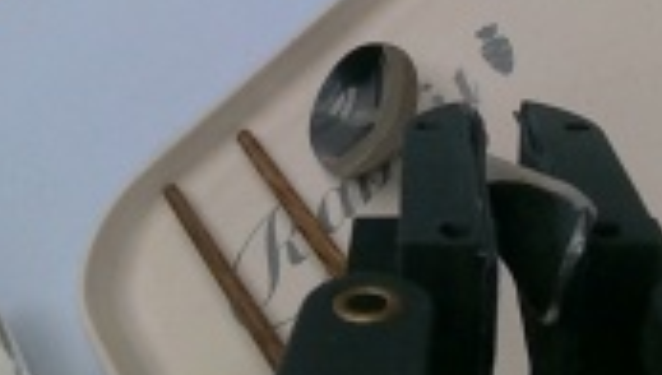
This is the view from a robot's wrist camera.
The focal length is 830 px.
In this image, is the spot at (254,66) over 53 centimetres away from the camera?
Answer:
No.
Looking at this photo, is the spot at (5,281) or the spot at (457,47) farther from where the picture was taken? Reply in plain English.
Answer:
The spot at (5,281), I'd say.
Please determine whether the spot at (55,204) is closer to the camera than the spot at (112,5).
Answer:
Yes.
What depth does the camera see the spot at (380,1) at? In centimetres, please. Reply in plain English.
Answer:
The depth is 24.7 centimetres.
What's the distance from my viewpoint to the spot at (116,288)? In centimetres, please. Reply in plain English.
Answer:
About 22.9 centimetres.
